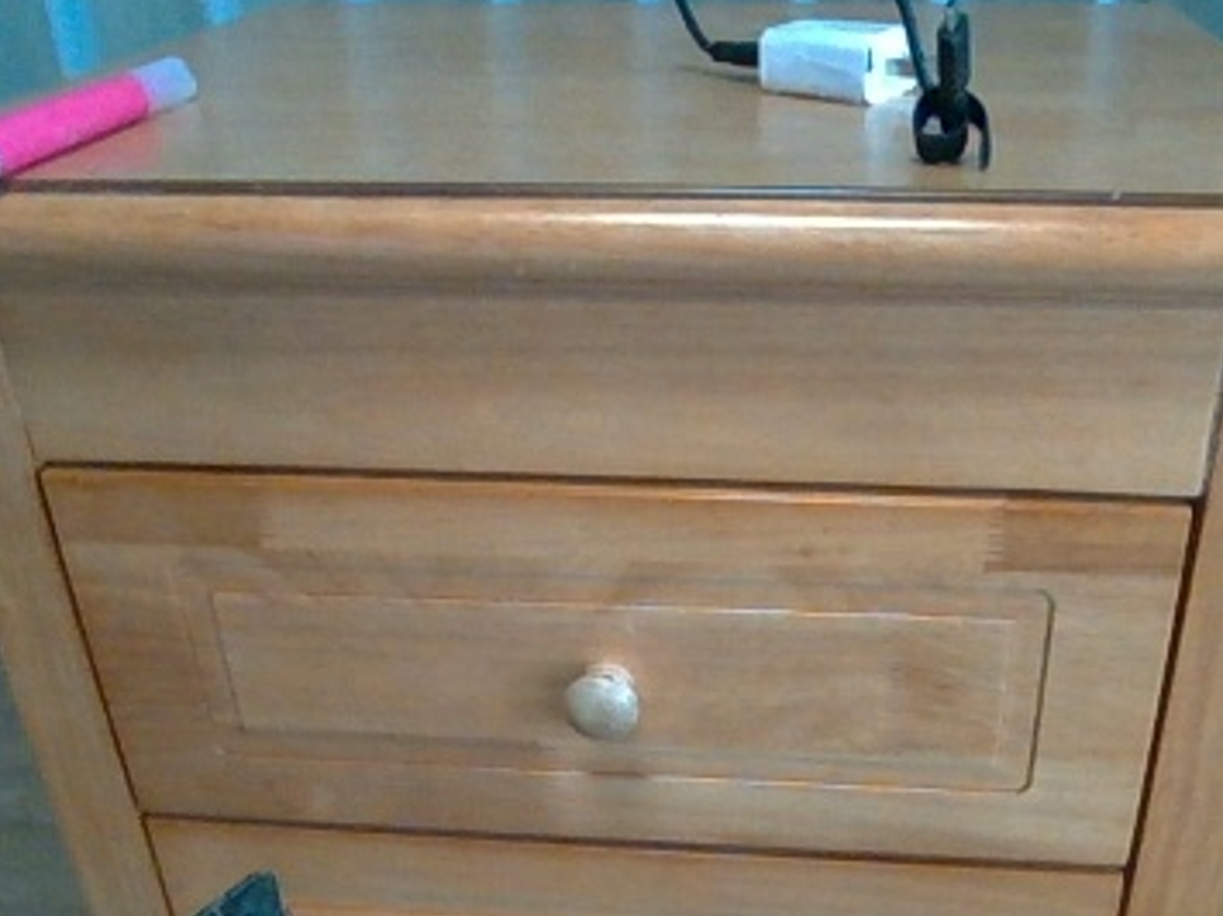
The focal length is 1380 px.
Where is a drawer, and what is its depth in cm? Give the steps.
Pixel: (876, 673)
Endpoints: (91, 642), (1158, 686)
Apparent span = sqrt((1158 - 91)^2 + (686 - 642)^2) = 1068 px
Real span: about 36.5 cm
Distance from the camera = focal length * real span / apparent span = 1380 * 36.5 / 1068 = 47.2 cm
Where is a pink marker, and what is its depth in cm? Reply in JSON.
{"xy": [12, 139], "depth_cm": 40.7}
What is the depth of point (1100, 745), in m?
0.46
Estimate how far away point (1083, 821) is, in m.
0.48
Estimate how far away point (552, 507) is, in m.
0.43
